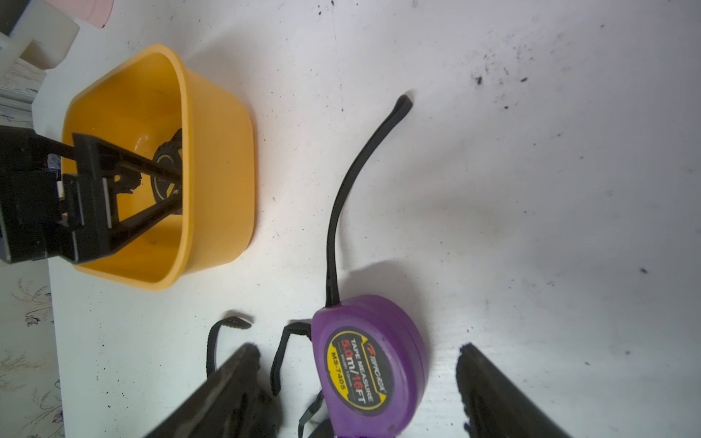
Along the approach vector, what's the offset from the TCP to the purple tape measure at [371, 361]? In centimeters, please. Tell me briefly.
The purple tape measure at [371, 361]: 2.3 cm.
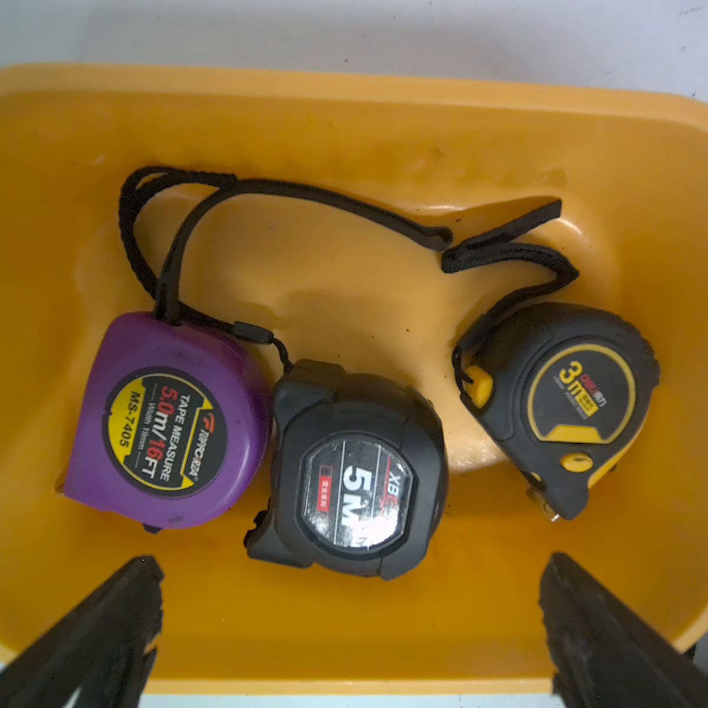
Along the approach vector, what's the offset from the TCP to the smaller tape measure at [360, 470]? In centimeters, please. Tell me briefly.
The smaller tape measure at [360, 470]: 4.2 cm.
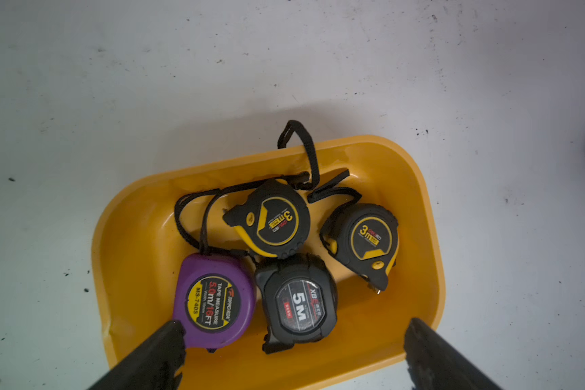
Along the approach vector, what's the offset from the TCP to the black tape measure at [295, 282]? In centimeters, please. Tell me briefly.
The black tape measure at [295, 282]: 7.7 cm.
